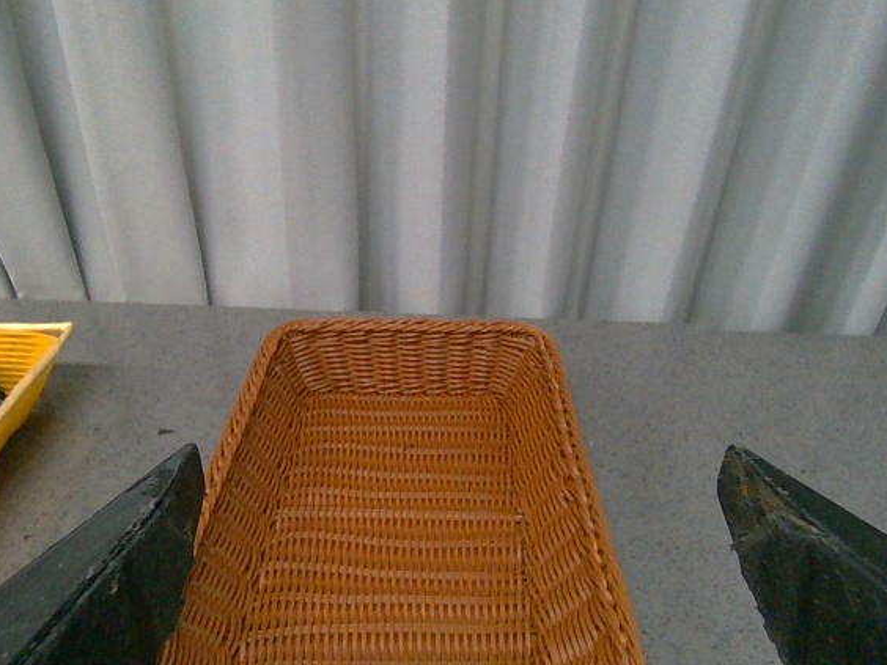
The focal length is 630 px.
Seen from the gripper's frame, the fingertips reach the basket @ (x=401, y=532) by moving 0.6 cm to the left, 26.6 cm down and 21.9 cm forward.
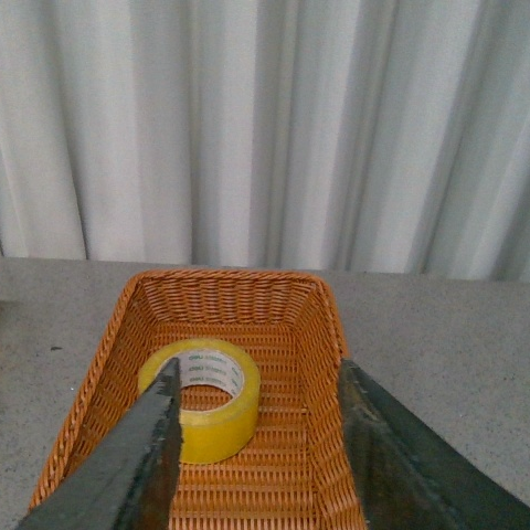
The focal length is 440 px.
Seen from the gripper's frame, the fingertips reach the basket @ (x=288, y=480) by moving 5.4 cm to the right, 27.0 cm down and 15.6 cm forward.
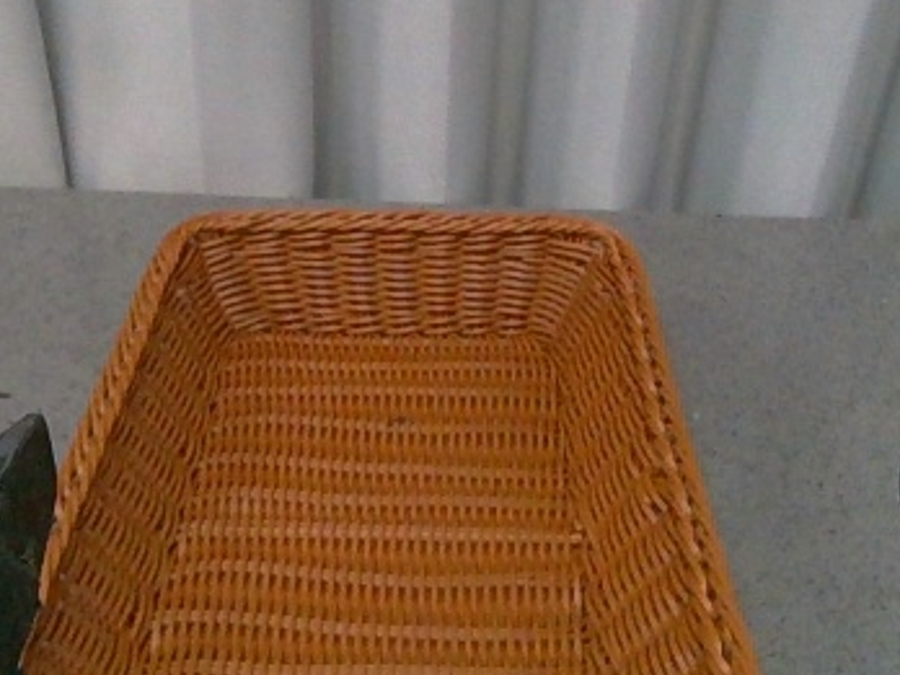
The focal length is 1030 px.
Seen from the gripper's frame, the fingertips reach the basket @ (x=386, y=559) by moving 0.3 cm to the left, 26.6 cm down and 21.9 cm forward.
